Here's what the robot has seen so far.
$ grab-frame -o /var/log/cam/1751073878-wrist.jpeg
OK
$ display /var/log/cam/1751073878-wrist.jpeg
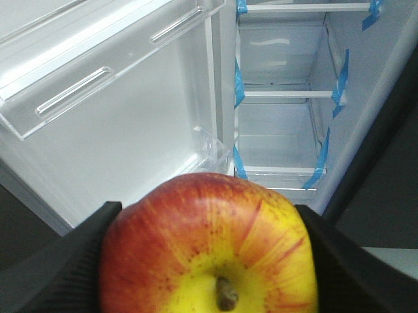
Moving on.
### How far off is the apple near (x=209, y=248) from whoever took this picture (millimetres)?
The camera is separated from the apple near (x=209, y=248) by 88 millimetres.

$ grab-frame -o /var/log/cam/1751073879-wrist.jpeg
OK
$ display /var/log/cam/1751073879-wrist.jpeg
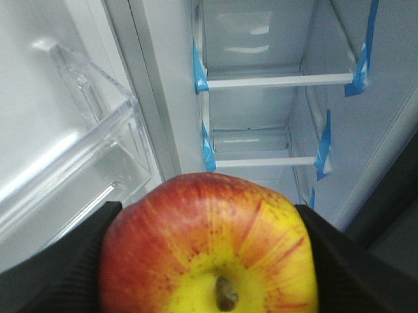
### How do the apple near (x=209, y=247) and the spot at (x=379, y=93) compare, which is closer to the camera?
The apple near (x=209, y=247) and the spot at (x=379, y=93) differ in depth, and the closer of them is the apple near (x=209, y=247).

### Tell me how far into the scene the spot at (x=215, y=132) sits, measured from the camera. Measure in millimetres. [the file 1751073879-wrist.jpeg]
The spot at (x=215, y=132) sits 1132 millimetres from the camera.

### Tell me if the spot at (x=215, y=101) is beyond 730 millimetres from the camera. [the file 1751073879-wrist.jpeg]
Yes.

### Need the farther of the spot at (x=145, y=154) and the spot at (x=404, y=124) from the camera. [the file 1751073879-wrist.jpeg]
From the camera's viewpoint, the farther of the spot at (x=145, y=154) and the spot at (x=404, y=124) is the spot at (x=404, y=124).

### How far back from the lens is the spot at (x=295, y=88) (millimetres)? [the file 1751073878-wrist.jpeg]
The scene depth at the spot at (x=295, y=88) is 1180 millimetres.

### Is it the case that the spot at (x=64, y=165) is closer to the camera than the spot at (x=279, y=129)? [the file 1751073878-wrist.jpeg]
Yes.

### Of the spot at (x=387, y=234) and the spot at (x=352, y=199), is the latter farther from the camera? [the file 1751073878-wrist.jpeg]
No.

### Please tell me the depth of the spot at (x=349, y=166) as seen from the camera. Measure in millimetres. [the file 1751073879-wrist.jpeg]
The spot at (x=349, y=166) appears at a camera distance of 612 millimetres.

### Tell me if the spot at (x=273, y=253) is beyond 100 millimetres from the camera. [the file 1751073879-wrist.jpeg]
No.

